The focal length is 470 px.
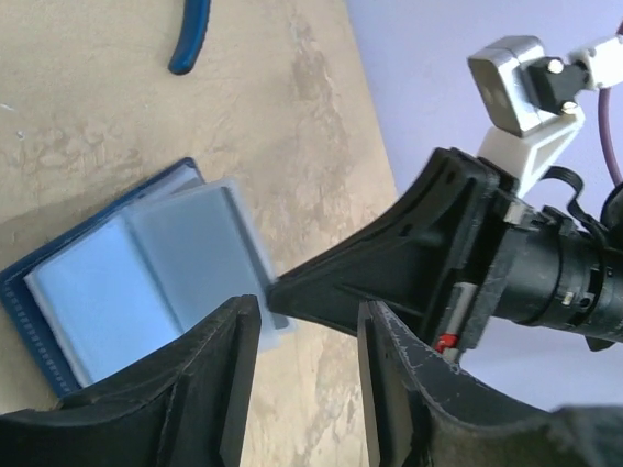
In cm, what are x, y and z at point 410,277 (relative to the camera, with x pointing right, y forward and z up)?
(4.8, 22.9, -2.1)

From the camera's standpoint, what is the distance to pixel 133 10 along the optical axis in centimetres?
29.0

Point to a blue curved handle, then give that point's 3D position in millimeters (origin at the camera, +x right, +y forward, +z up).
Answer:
[190,19], at (-81, 319, 144)

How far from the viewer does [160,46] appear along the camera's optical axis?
1.000 ft

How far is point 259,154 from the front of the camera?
15.13 inches

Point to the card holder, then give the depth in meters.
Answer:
(112, 293), 0.227 meters

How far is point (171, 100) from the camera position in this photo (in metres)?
0.31

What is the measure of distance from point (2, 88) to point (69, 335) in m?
0.12

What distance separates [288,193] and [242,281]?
18.3 cm

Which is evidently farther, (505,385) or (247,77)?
(505,385)

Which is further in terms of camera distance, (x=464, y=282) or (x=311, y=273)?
(x=311, y=273)

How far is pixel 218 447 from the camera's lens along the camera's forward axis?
0.10 meters

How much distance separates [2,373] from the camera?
206 mm

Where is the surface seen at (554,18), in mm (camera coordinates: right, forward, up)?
(274, 515, 243)

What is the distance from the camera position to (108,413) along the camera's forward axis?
62 mm

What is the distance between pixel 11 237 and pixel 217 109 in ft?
0.57

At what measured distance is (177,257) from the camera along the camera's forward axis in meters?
0.24

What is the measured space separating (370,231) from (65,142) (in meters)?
0.16

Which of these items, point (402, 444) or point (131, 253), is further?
point (131, 253)
